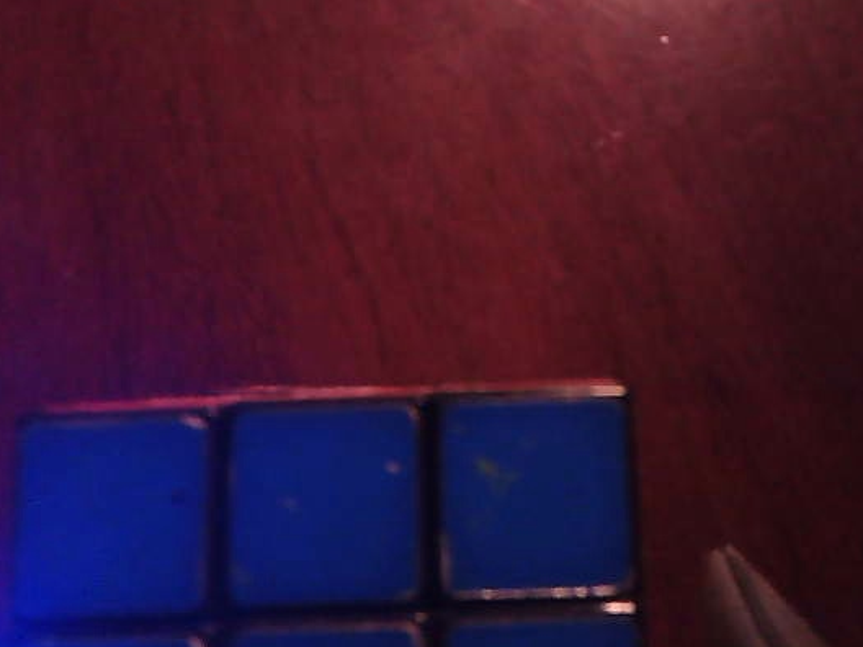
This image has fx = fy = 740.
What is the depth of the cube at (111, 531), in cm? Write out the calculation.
Real span ≈ 1.7 cm
Edges: (111, 417), (111, 615)
Span in pixels = 615 − 417 = 198 px
Depth = focal length × real span ÷ span in pixels = 740 × 1.7 ÷ 198 = 6.4 cm
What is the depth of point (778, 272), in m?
0.13
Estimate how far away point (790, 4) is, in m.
0.14
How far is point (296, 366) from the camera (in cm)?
12.8
